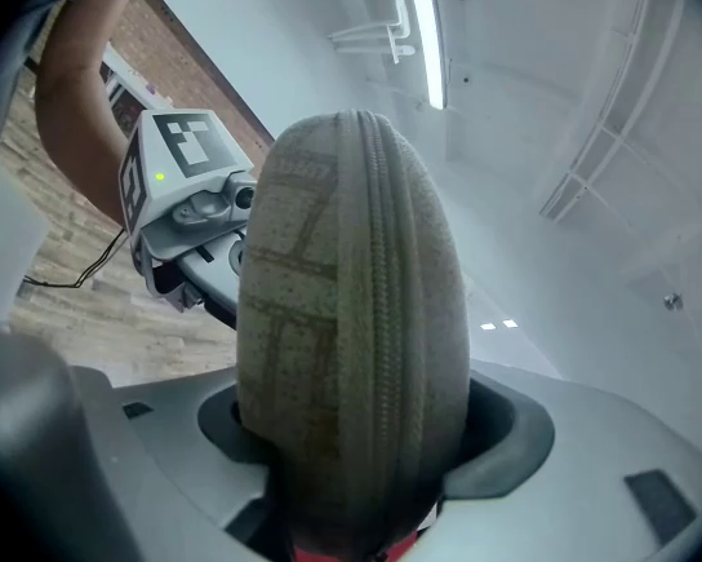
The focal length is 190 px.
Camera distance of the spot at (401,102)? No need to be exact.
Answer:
approximately 2.3 m
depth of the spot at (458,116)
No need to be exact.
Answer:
approximately 1.8 m
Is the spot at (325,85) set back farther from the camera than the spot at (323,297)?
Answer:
yes
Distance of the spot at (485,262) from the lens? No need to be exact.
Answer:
approximately 2.1 m
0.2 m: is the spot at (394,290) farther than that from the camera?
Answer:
no
